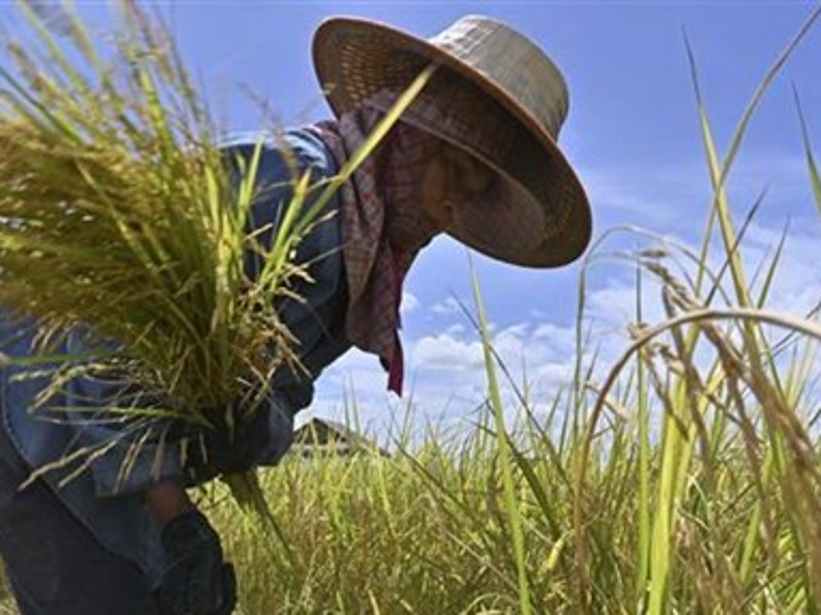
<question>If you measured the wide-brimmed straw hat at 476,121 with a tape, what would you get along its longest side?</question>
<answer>0.4 meters</answer>
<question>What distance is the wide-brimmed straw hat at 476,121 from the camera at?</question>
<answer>2.2 meters</answer>
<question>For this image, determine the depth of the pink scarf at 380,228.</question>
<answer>2.2 meters</answer>
